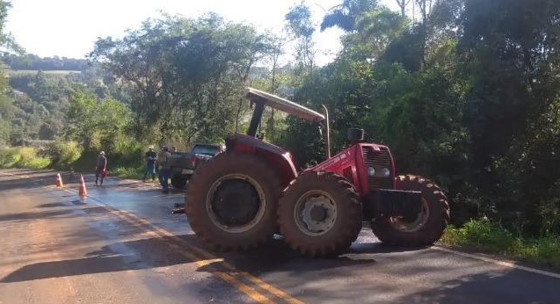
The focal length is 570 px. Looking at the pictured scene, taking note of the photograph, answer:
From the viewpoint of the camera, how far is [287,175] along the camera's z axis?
344 inches

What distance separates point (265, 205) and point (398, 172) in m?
5.92

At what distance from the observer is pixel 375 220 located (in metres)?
8.94

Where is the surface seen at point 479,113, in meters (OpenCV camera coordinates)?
(4.40, -0.84, 12.55)

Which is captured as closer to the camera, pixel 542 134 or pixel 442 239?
pixel 442 239

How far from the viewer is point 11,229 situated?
12.5 meters

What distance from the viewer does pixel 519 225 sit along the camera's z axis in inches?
426

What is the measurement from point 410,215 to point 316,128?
34.8 feet

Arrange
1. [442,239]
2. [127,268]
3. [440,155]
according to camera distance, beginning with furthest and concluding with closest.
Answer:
1. [440,155]
2. [442,239]
3. [127,268]

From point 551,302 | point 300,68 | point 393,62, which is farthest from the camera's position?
point 300,68

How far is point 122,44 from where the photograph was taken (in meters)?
37.2

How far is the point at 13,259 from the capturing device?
8.69m

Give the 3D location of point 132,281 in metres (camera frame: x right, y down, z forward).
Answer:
(-1.78, 1.56, 6.88)

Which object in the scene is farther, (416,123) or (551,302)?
(416,123)

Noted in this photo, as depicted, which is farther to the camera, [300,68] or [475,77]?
[300,68]

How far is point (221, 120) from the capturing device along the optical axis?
33475mm

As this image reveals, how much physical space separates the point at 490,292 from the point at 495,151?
740 centimetres

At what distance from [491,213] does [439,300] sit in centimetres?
630

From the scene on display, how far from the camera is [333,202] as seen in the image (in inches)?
305

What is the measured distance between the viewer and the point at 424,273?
6.86 meters

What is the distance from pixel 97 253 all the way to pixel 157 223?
10.4 feet

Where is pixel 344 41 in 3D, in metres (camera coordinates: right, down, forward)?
(3.37, -5.79, 29.99)

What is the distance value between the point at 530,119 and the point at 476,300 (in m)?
8.08
